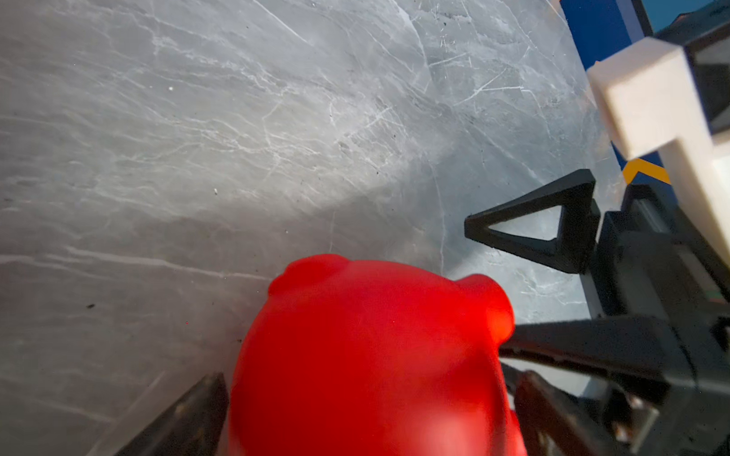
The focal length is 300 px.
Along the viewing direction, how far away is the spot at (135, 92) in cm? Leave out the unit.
14
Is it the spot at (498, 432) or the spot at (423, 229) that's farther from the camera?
spot at (423, 229)
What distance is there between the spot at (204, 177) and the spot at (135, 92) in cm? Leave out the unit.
5
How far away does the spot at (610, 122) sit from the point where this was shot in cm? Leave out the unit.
10
